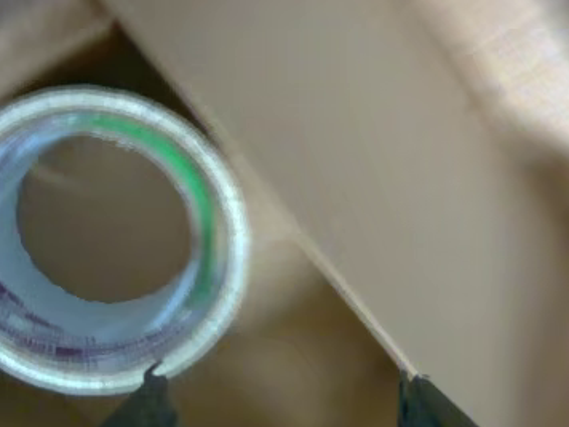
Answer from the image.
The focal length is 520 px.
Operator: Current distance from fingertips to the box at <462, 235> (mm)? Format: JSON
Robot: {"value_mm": 112}
